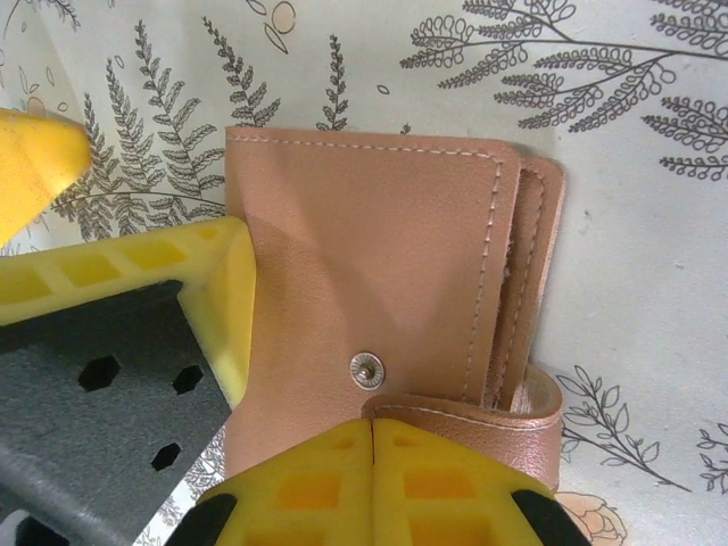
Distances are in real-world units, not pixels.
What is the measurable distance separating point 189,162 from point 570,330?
0.12 meters

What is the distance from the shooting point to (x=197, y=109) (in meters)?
0.13

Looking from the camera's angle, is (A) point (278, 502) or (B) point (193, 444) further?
(B) point (193, 444)

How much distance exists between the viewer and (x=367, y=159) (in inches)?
3.81

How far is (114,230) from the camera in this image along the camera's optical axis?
0.530ft

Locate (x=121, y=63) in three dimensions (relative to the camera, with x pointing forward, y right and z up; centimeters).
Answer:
(14.2, -7.9, 6.8)

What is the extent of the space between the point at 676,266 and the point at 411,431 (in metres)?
0.06

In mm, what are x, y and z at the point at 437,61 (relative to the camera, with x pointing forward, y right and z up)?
(92, 15, 44)

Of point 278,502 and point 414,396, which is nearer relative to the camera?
point 278,502

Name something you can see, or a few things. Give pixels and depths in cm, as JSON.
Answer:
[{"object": "card holder", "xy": [364, 261], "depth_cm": 10.0}]

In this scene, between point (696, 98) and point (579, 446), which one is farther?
point (579, 446)

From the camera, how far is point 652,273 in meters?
0.08

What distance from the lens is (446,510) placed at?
0.06 m

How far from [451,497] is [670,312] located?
5.2cm

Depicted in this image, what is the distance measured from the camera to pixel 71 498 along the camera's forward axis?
2.80 inches

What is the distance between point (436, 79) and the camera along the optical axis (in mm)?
93

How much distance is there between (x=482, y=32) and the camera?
8.7cm

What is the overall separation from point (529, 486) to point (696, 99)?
0.07 metres
